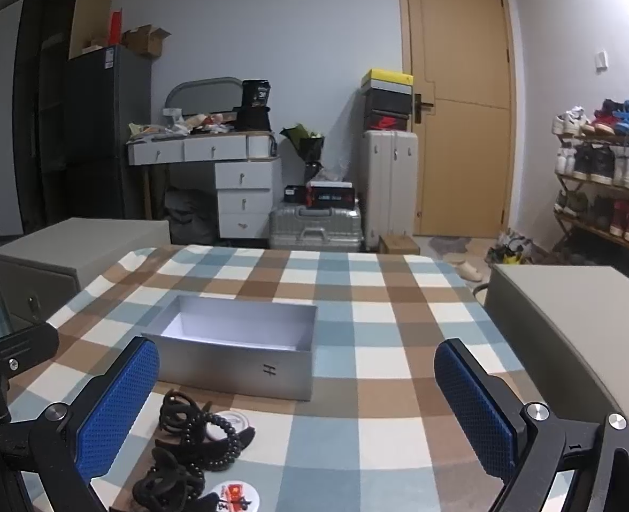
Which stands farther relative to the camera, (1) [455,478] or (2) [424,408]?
(2) [424,408]

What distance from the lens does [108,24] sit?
72.01 inches

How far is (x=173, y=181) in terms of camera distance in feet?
7.390

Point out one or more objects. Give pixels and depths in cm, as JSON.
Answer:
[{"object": "round badge", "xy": [234, 503], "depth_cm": 19.3}]

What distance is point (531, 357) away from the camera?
1.218 ft

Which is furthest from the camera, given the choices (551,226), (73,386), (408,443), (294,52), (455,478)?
(294,52)

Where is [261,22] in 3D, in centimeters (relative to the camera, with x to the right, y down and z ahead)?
(-35.7, -165.7, 189.7)

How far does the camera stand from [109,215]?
1931 mm

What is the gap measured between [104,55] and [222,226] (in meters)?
1.450

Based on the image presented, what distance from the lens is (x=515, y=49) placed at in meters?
1.807

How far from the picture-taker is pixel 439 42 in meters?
1.886

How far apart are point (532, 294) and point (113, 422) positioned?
53.2 centimetres

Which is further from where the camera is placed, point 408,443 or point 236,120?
point 236,120

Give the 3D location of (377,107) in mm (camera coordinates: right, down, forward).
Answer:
(369, -848, 1739)

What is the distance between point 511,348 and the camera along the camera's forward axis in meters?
0.388

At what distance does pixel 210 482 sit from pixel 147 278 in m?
0.467

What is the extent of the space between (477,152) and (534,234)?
0.725m

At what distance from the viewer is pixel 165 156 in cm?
180.7
